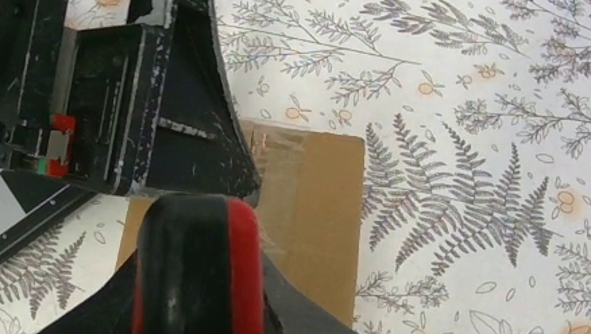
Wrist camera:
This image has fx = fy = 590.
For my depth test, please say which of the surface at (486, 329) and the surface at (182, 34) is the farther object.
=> surface at (486, 329)
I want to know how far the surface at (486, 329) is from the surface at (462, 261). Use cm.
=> 4.0
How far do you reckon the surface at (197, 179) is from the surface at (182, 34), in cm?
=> 5.1
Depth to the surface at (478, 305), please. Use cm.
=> 35.1
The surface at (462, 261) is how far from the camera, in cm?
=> 36.0
